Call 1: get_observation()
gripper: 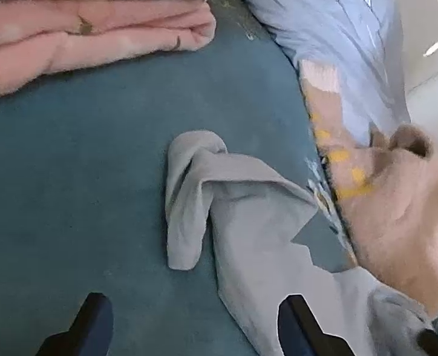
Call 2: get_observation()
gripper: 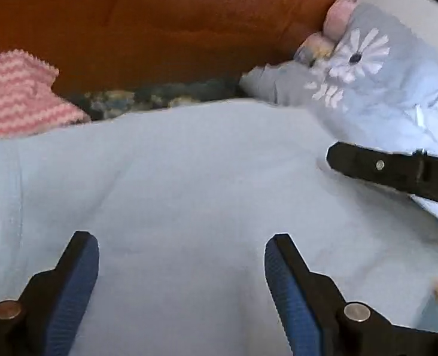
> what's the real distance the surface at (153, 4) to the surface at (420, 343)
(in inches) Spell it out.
twenty-five inches
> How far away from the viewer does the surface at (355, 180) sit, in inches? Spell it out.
nine inches
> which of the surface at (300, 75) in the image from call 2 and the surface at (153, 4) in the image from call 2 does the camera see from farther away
the surface at (300, 75) in the image from call 2
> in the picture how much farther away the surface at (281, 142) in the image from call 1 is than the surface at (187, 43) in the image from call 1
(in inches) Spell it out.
four inches
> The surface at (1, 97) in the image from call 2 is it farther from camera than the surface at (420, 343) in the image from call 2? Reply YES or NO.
YES
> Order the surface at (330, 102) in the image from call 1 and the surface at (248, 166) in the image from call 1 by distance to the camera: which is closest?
the surface at (248, 166) in the image from call 1
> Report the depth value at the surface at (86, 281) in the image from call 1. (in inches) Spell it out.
six inches
